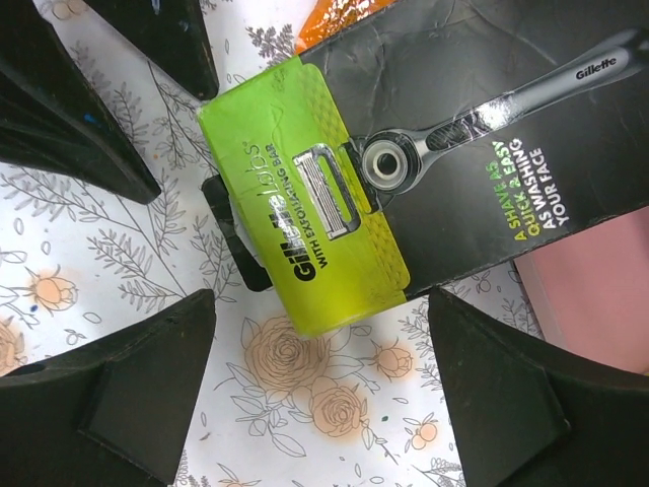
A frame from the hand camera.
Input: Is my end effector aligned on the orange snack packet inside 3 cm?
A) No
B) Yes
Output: A
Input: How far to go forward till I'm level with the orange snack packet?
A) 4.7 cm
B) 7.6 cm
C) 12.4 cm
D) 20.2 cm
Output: C
